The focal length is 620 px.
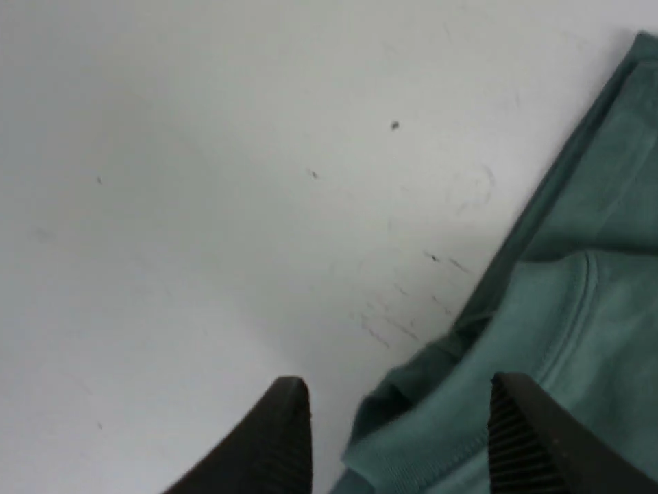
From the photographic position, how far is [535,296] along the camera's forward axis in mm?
241

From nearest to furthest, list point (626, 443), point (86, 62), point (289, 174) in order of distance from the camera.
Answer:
point (626, 443) → point (289, 174) → point (86, 62)

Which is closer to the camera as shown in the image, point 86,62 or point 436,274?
point 436,274

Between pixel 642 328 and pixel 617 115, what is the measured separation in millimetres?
87

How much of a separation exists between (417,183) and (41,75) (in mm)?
303

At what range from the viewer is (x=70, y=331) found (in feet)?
1.199

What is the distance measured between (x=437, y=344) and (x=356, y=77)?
144 mm

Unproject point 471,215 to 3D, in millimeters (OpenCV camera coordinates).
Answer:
(61, -13, 264)

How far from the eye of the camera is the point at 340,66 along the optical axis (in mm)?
323

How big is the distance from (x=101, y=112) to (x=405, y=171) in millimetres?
219

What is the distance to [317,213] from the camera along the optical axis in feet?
0.999

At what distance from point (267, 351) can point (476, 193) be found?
4.79 inches

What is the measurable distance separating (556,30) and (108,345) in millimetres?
276

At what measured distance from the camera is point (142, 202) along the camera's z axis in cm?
36.6

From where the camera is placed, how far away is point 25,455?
0.357 metres

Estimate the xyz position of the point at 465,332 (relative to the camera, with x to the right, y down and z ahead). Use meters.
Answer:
(0.056, 0.035, 0.250)

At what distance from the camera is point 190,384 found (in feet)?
1.029

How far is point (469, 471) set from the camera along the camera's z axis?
0.236 m

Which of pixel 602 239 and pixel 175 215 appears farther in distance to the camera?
pixel 175 215

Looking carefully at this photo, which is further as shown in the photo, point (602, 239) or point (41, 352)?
point (41, 352)

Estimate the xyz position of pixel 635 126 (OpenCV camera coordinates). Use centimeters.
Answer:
(12.1, -4.8, 24.0)

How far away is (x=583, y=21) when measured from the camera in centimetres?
26.4

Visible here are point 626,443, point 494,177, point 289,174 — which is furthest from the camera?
point 289,174
